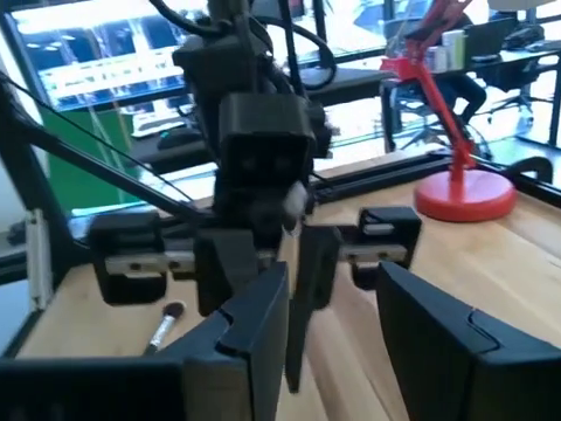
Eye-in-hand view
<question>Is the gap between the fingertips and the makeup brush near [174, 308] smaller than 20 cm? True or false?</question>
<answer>false</answer>
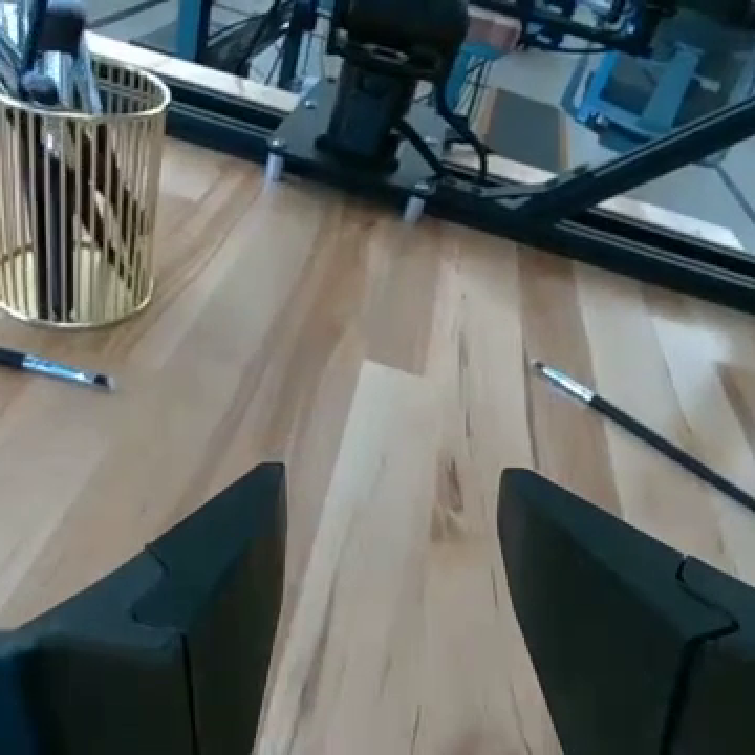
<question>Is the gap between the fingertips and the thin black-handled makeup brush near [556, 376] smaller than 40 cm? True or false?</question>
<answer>true</answer>
